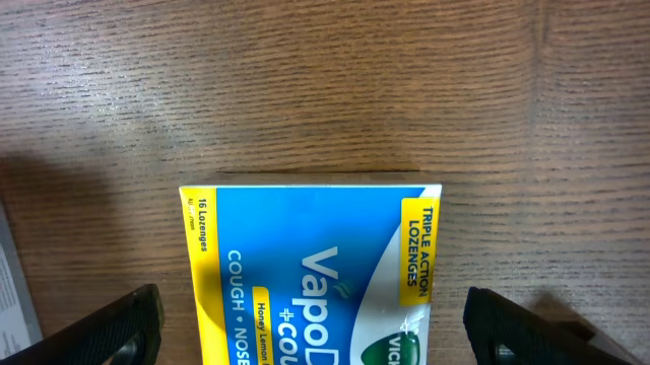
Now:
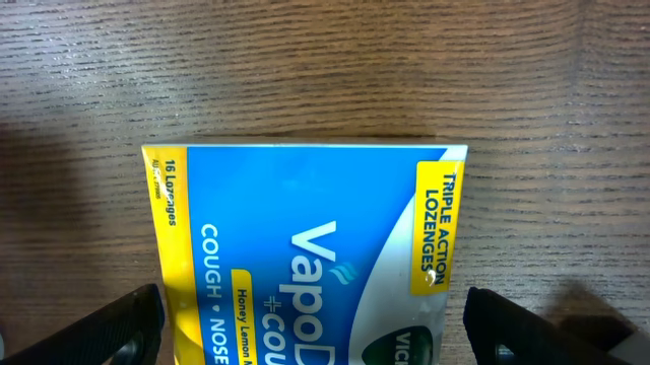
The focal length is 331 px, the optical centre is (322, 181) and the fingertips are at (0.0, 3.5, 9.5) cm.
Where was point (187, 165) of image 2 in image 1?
[216, 203]
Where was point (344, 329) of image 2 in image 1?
[346, 334]
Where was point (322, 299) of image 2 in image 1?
[328, 310]
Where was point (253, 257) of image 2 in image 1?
[270, 276]
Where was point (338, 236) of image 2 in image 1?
[340, 258]
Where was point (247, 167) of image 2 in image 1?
[265, 205]
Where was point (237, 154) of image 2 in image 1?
[257, 194]
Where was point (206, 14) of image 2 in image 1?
[227, 73]
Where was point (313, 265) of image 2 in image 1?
[319, 282]
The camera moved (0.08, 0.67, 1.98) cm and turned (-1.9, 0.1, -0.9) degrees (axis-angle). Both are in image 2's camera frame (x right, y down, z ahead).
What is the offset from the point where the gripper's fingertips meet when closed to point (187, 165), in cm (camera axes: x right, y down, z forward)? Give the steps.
In image 1: (216, 203)
Lens distortion: small
With the camera's turn undone = (216, 203) rotated by (1.9, -0.1, 0.9) degrees = (215, 190)
Parallax in x = 215 - 187 = 28 px
Pixels from centre = 215 - 322 = -107 px
Depth = (focal length * move right - pixels from centre * move ahead) / parallax = (331 * 0.08 - (-107) * 1.98) / 28 = (26.48 - (-211.86)) / 28 = 238.34 / 28 = 8.5 cm
Right of the camera = (x - centre x) * depth / focal length = (187 - 322) * 8.5 / 331 = -3.5 cm
Down from the camera = (y - centre y) * depth / focal length = (165 - 181) * 8.5 / 331 = -0.4 cm
Offset = (right, down, depth) - fingertips = (-3.5, -0.4, 8.5) - (0.0, 3.5, 9.5) = (-3.5, -3.9, -1.0) cm
Would closing now pinch that exact spot? no
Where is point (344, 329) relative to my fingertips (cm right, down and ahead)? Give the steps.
In image 1: (346, 334)
Lens distortion: small
With the camera's turn undone = (346, 334) rotated by (1.9, -0.1, 0.9) degrees = (343, 321)
Parallax in y = 321 - 329 = -8 px, too small to triangulate
Estimated depth ≈ 8.7 cm
Right of the camera = (x - centre x) * depth / focal length = (344 - 322) * 8.7 / 331 = 0.6 cm
Down from the camera = (y - centre y) * depth / focal length = (329 - 181) * 8.7 / 331 = 3.9 cm
Offset = (right, down, depth) - fingertips = (0.6, 3.9, 8.7) - (0.0, 3.5, 9.5) = (0.6, 0.4, -0.8) cm
Would closing now pinch that exact spot? yes
